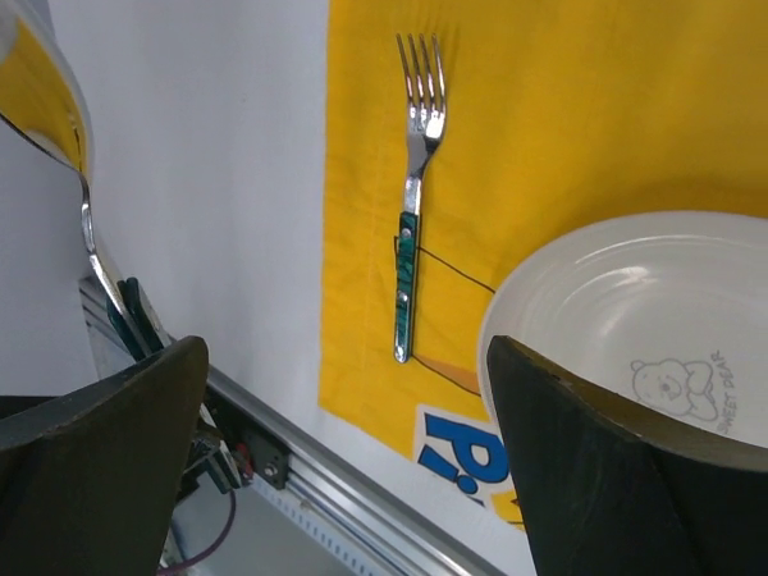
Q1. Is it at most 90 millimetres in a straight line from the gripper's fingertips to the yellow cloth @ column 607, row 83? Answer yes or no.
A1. No.

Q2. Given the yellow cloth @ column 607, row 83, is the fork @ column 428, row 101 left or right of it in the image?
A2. Left.

